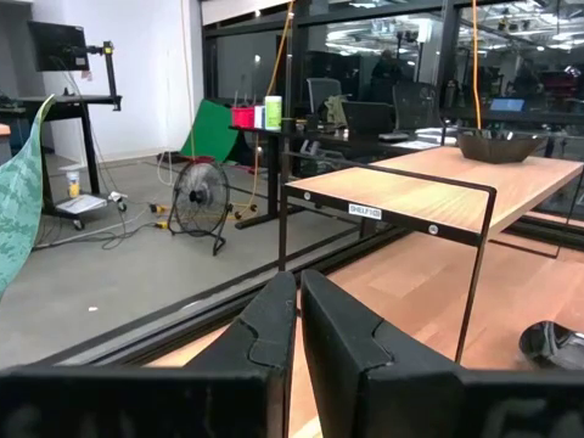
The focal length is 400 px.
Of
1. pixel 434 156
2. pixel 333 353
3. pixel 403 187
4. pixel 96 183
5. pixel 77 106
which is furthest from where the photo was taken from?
pixel 96 183

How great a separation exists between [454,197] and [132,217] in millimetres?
3453

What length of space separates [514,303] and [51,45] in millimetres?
3389

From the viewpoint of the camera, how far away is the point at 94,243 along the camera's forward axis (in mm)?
2852

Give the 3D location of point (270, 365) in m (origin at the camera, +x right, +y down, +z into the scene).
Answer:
(-0.003, 0.022, 0.058)

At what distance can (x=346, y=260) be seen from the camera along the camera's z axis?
1.930ft

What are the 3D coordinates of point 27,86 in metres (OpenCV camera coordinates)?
(-2.660, -1.329, 3.726)

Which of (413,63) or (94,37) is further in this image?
(94,37)

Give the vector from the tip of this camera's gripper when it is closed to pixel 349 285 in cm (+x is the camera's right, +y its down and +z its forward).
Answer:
(7.4, 6.7, 41.5)

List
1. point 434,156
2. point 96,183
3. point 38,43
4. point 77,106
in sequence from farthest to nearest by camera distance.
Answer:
1. point 96,183
2. point 77,106
3. point 38,43
4. point 434,156

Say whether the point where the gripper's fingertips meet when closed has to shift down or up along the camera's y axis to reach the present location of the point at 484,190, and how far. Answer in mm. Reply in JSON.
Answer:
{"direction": "up", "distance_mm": 40}

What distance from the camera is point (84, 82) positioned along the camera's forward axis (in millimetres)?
3334

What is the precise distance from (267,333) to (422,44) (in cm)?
388.8

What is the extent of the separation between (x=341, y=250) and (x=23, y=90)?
439.6cm

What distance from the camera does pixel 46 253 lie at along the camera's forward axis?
2677 mm

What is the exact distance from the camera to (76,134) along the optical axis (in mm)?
4340

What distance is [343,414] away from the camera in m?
0.068

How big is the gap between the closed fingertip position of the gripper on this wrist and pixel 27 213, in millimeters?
141

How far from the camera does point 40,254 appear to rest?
2.650m

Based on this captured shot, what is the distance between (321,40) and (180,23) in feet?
5.765

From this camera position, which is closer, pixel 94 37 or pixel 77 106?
pixel 77 106

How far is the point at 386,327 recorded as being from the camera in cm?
7.2

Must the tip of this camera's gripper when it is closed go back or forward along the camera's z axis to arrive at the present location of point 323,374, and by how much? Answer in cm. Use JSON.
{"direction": "back", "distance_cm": 3.2}

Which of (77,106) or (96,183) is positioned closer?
(77,106)

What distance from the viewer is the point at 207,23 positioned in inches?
173.20

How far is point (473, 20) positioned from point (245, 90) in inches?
89.69

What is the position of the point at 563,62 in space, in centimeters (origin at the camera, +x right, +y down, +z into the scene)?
(213.5, -123.3, 329.5)
